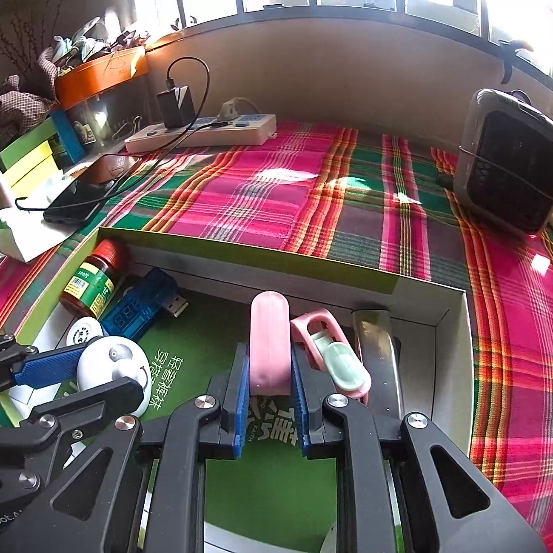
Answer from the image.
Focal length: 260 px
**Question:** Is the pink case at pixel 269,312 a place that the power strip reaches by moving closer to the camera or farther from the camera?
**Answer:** closer

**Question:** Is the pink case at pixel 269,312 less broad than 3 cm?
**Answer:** Yes.

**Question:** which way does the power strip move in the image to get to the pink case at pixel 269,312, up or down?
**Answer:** down

